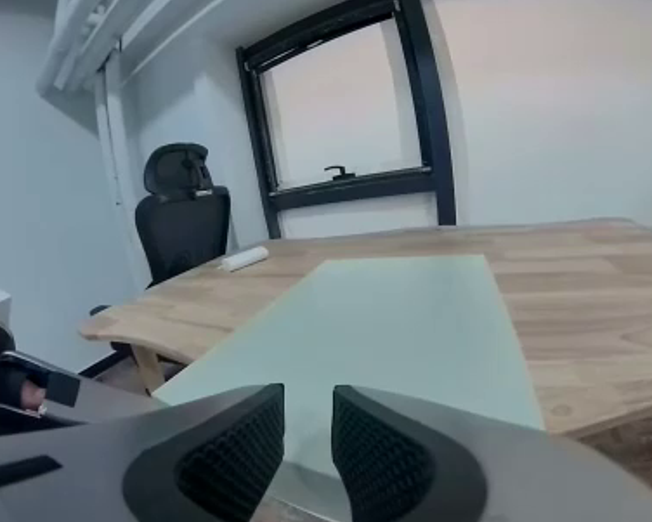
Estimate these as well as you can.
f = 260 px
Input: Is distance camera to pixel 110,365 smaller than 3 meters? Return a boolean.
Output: true
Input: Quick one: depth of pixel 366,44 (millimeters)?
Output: 937 millimeters
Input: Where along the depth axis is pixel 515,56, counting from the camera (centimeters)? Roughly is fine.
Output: 72 centimeters
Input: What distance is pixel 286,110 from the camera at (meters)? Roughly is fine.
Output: 1.19 meters
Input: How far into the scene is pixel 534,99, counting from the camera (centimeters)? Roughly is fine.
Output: 75 centimeters
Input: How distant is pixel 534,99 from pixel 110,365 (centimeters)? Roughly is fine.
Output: 267 centimeters
